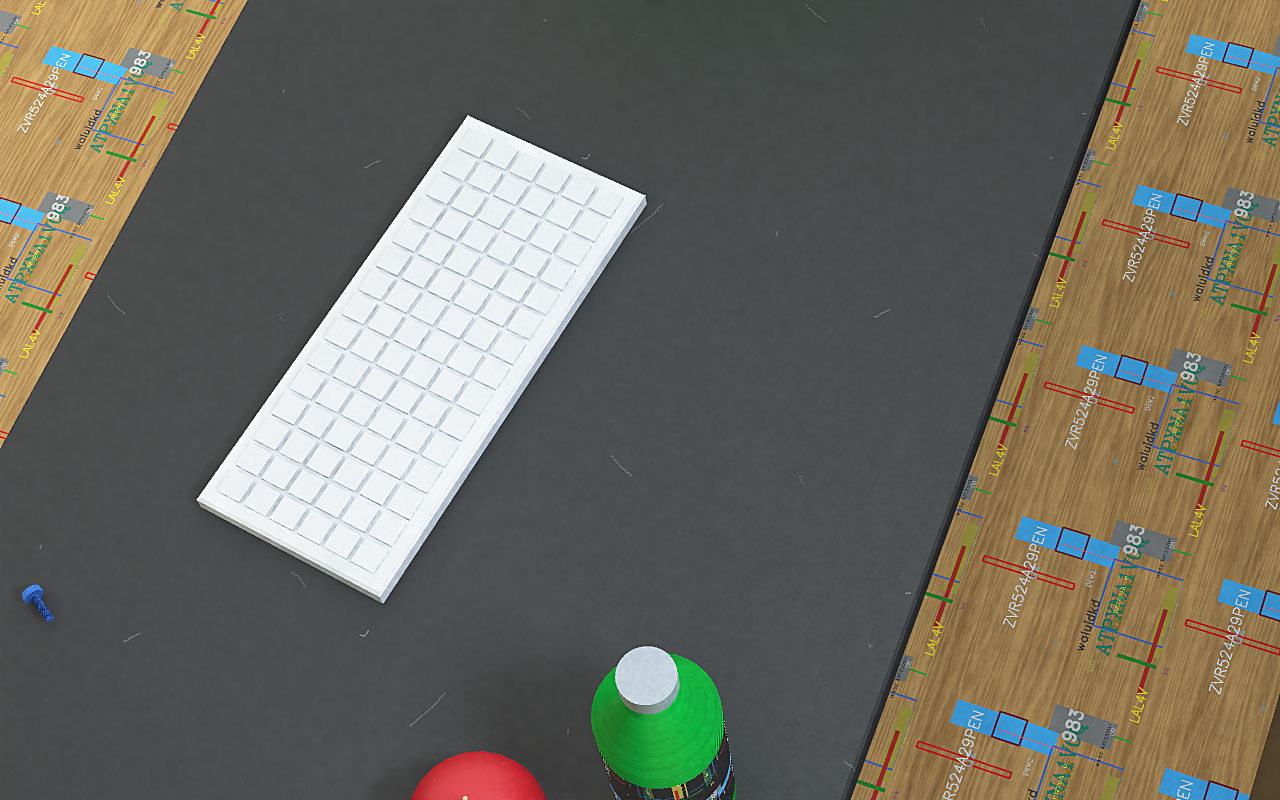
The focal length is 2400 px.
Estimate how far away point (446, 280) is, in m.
1.450
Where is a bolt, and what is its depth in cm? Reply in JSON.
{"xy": [35, 598], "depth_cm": 139.0}
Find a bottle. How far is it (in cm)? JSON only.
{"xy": [662, 730], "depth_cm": 116.6}
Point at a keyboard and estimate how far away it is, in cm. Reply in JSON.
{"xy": [422, 357], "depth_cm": 143.1}
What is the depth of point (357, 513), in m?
1.385
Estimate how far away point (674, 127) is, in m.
1.505
